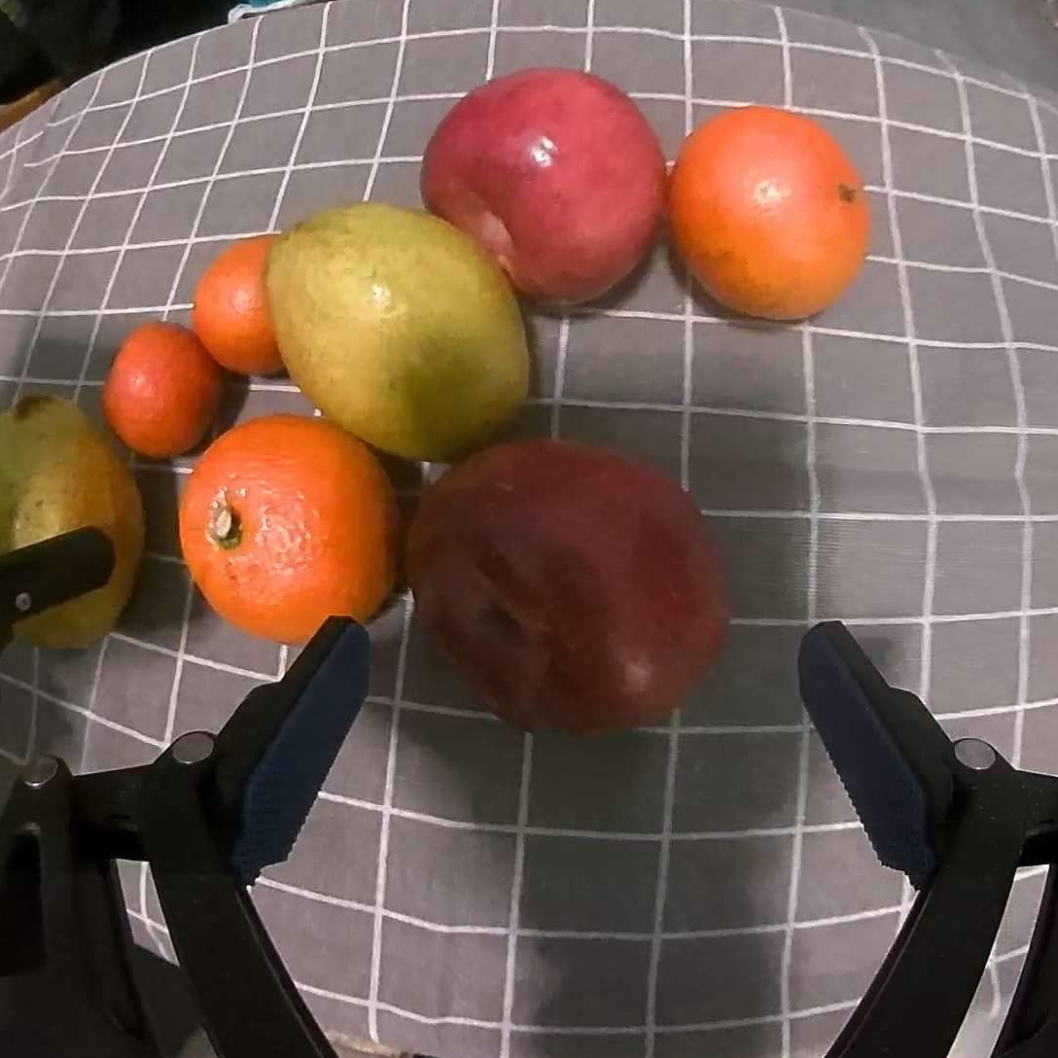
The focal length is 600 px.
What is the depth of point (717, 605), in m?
0.12
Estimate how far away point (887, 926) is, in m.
0.13
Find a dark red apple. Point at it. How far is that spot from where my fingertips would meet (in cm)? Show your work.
Where the fingertips would meet: at (588, 635), depth ≈ 12.9 cm
Dark red apple: at (567, 576), depth ≈ 11.4 cm
Forward = object depth - fingertip depth = 11.4 - 12.9 = -1.5 cm
Right of the fingertips ≈ -0.4 cm
Down from the fingertips ≈ -1.6 cm
Total distance = √(forward² + right² + down²) = √((-1.5)² + (-0.4)² + (-1.6)²) = 2.2 cm
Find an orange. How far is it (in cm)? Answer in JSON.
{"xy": [766, 202], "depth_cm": 14.3}
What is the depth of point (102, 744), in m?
0.14
